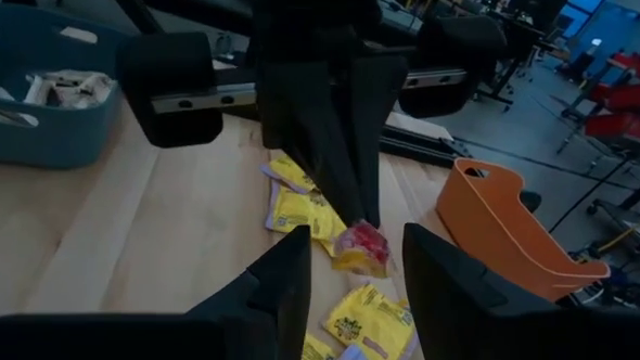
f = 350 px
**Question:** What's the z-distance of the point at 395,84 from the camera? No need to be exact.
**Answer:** 0.17 meters

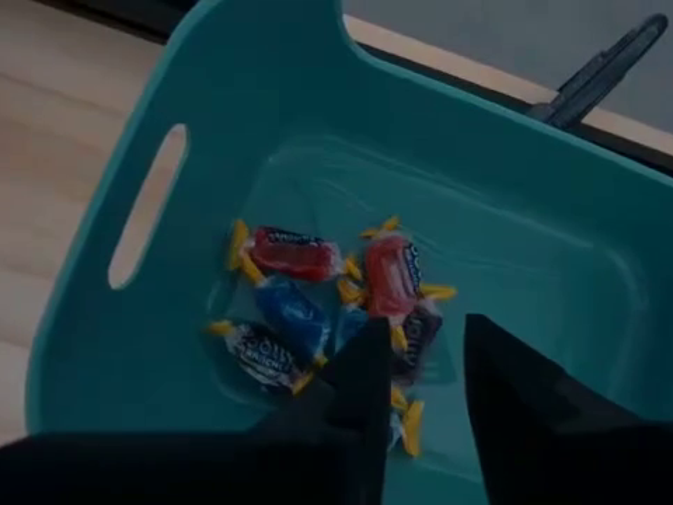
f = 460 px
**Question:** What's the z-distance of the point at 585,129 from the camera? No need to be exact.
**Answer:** 0.18 meters

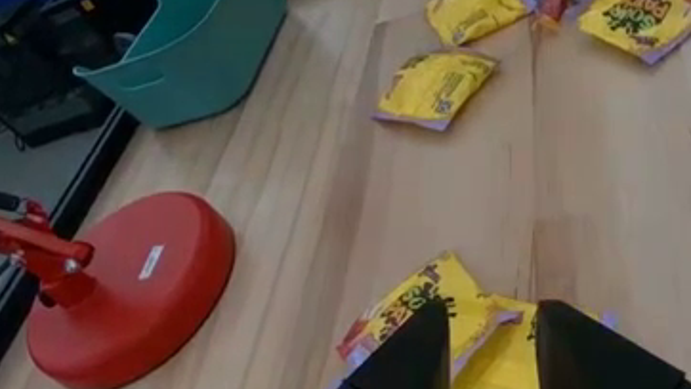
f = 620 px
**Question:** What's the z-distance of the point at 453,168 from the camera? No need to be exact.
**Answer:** 0.38 meters

